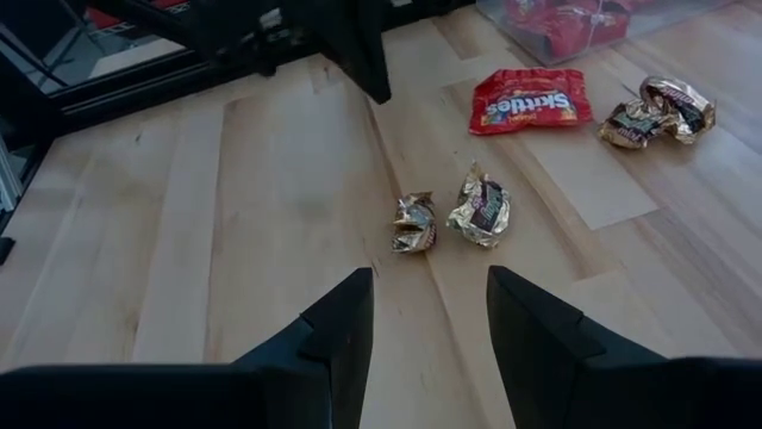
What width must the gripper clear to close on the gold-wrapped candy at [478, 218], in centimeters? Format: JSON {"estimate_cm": 3.0}
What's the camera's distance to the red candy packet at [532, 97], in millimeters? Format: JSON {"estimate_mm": 282}
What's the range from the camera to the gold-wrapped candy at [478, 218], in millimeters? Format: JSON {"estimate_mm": 218}
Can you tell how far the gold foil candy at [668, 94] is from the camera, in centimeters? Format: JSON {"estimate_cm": 24.0}
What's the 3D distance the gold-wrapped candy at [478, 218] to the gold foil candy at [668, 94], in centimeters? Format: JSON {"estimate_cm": 14.9}
